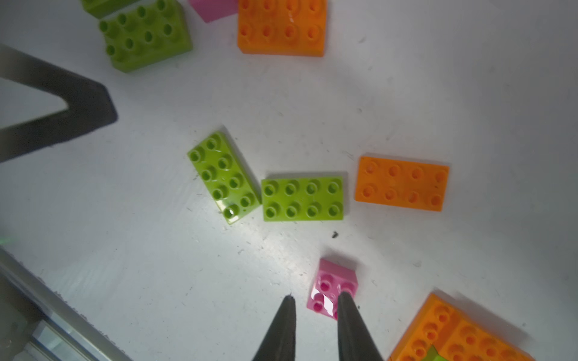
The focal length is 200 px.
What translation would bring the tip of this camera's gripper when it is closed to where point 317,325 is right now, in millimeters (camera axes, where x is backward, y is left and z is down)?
(-75, -15, 60)

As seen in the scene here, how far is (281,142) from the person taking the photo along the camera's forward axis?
0.511ft

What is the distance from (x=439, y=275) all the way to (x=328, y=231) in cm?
8.9

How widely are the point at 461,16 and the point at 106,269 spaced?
33.8 cm

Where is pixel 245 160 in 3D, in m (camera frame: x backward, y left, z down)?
(-0.159, 0.037, -0.018)

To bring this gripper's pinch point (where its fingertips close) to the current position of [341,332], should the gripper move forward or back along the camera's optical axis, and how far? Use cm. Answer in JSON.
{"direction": "back", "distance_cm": 2.2}

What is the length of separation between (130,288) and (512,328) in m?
0.317

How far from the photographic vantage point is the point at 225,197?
6.33 inches

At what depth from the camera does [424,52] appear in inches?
5.49

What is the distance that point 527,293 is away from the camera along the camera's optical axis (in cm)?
14.9

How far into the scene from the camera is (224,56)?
153mm

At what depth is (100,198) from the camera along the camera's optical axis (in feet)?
0.583

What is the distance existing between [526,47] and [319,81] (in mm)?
136

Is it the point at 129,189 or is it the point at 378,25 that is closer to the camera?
the point at 378,25

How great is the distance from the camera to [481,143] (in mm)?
141

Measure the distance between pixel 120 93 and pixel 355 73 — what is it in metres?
0.186

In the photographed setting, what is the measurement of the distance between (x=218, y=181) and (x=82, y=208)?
0.131 meters

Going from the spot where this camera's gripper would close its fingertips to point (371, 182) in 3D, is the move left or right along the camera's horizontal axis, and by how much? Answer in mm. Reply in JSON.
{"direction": "right", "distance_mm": 53}

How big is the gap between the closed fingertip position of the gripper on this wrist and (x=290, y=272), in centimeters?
7.5

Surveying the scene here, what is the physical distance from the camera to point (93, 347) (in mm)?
192

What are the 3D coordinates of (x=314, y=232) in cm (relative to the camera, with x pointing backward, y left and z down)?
(-16.1, -1.7, 3.6)

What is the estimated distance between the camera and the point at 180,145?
16.4 centimetres

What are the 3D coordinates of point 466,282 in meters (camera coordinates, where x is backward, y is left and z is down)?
(-0.153, -0.131, 0.070)

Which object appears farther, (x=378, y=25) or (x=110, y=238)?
(x=110, y=238)
